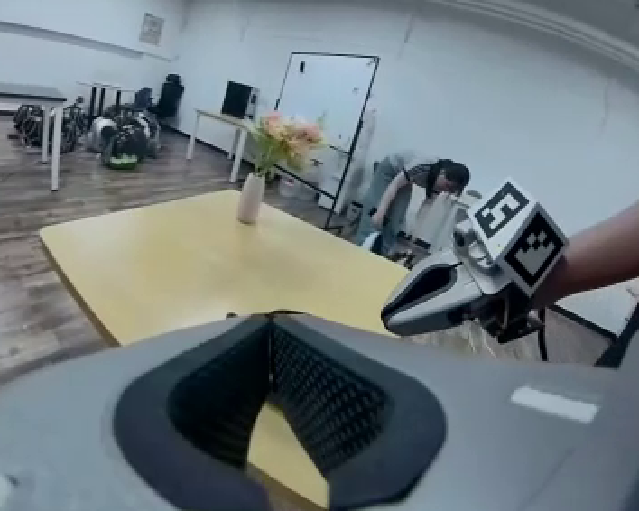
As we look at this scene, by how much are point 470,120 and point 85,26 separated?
19.879ft

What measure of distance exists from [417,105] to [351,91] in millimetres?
1201

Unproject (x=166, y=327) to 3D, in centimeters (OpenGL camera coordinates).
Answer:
(-20.4, -10.9, -34.5)

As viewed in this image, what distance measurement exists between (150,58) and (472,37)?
5614 millimetres

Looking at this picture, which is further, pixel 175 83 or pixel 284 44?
pixel 175 83

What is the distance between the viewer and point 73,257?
347 mm

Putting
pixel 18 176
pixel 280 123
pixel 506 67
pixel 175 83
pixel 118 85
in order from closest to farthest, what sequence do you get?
pixel 280 123, pixel 18 176, pixel 506 67, pixel 118 85, pixel 175 83

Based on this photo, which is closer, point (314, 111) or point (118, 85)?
point (314, 111)

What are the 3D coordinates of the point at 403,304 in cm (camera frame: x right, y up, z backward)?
(9.3, -5.5, -31.1)

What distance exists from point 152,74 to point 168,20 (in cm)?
122.0

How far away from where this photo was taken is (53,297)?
38.19 inches

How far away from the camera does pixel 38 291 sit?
93.9 centimetres

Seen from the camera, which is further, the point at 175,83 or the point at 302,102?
the point at 175,83

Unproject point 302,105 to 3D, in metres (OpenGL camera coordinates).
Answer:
(-0.150, 1.652, -2.711)

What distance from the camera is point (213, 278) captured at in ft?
1.533

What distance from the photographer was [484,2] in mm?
1970

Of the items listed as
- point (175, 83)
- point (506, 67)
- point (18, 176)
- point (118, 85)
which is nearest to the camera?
point (18, 176)

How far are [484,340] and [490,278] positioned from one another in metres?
2.280

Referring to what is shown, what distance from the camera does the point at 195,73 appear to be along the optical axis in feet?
13.640

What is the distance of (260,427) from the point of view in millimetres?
292

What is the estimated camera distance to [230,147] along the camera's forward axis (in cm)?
425.6

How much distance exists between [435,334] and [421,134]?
232.8cm

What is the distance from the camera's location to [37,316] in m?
0.850
